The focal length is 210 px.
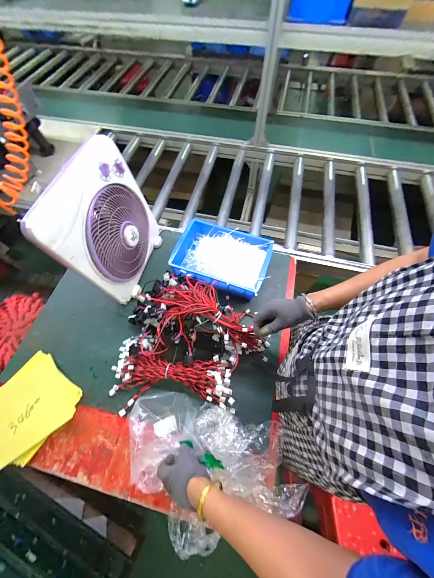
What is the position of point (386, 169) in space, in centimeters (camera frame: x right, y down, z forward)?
(87.0, -61.6, 108.4)

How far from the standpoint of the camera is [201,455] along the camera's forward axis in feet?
1.64

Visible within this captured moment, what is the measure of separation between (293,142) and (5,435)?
1760 millimetres

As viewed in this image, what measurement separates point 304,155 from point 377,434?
1285mm

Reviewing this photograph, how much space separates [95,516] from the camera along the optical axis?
3.160 feet

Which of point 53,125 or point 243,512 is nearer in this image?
point 243,512

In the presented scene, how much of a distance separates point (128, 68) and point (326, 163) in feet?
6.53

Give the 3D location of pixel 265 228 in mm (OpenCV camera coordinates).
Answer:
(276, -346, 1198)

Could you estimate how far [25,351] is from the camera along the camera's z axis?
25.44 inches

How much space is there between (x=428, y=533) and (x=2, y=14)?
2.03 meters

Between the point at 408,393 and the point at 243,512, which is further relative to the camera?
the point at 243,512

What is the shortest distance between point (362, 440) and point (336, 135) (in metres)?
1.56

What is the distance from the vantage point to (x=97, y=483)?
0.51m

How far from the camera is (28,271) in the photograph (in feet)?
5.71

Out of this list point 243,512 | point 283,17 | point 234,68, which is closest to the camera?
point 243,512

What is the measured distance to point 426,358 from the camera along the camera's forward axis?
188mm

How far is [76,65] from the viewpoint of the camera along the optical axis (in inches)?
71.73

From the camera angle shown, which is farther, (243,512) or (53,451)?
(53,451)

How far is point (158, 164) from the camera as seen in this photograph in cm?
204.9

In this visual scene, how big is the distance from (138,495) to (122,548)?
75.2cm

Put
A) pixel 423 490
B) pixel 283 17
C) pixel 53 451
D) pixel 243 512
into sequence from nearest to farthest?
pixel 423 490
pixel 243 512
pixel 53 451
pixel 283 17

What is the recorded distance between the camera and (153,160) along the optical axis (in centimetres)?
115.6

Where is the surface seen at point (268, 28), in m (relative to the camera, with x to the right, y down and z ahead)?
(0.191, -0.976, 0.790)
